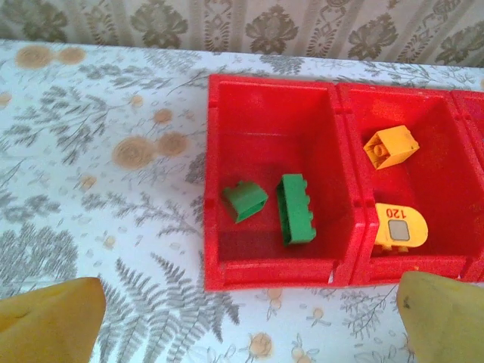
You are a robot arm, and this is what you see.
Question: Trimming the image upward from its lower edge, which of the green lego at pixel (x=293, y=200) or the yellow lego at pixel (x=392, y=145) is the last to be trimmed off?
Answer: the yellow lego

Question: If the image were wrongly displayed as its mirror image, which way would one look from the yellow lego at pixel (x=392, y=145) to find the green lego at pixel (x=293, y=200), left or right?
Answer: right

Question: If the photo were flipped upside down, which of the yellow lego at pixel (x=392, y=145) or the green lego at pixel (x=293, y=200) would end up nearer the bottom edge?
Answer: the yellow lego

Question: If the green lego at pixel (x=293, y=200) were pushed sideways until it fit snugly against the yellow lego at pixel (x=392, y=145), which way would it travel in the photo, left or right?
Answer: right

